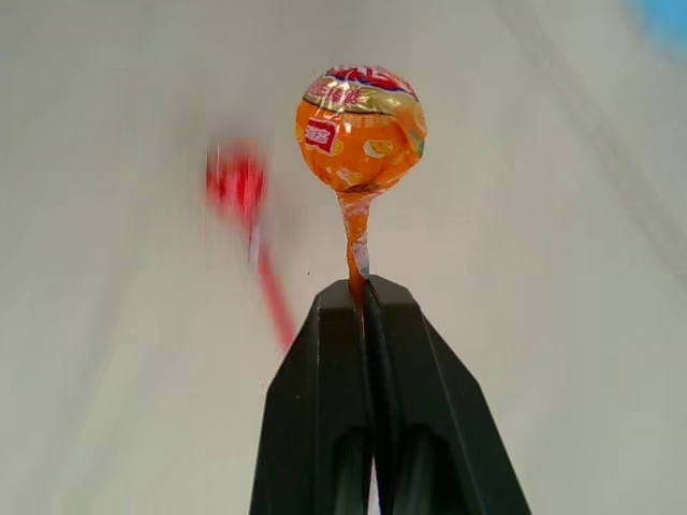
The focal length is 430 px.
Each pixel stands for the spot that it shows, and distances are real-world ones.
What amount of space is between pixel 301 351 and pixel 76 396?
0.147 meters

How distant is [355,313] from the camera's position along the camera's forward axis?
78 millimetres

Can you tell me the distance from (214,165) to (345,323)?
13.2 centimetres

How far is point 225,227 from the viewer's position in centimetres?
18.1

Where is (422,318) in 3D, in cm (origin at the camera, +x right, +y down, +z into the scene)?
(1.5, 1.1, 7.6)

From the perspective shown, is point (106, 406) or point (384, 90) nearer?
point (384, 90)

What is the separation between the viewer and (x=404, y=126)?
9.4cm

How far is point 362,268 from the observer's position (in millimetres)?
99

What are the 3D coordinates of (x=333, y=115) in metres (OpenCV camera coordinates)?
(-0.001, -0.031, 0.093)

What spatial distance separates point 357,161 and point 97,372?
0.148 metres

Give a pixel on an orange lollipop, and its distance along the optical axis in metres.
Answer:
(362, 128), 0.092 metres

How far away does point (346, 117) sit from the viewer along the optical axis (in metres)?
0.092

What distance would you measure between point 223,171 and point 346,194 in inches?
3.95

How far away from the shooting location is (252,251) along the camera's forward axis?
0.180 m

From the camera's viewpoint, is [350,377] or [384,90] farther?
[384,90]

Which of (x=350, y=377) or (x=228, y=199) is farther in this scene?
(x=228, y=199)

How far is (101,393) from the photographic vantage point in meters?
0.172

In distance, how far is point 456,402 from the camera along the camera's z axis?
6.3 cm
